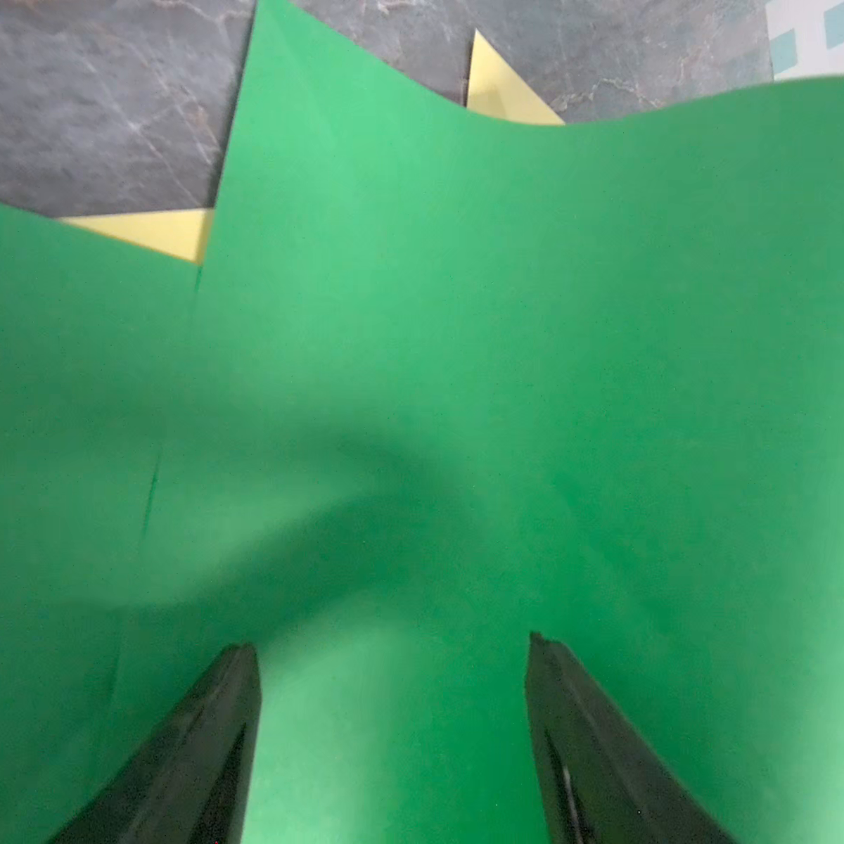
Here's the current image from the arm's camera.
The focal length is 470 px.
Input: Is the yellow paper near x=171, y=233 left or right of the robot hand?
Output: left
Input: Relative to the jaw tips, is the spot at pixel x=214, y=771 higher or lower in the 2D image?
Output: lower
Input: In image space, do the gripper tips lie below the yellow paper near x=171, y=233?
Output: yes
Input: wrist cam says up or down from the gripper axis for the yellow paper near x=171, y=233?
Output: up
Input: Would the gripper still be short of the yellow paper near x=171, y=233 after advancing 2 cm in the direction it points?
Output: yes
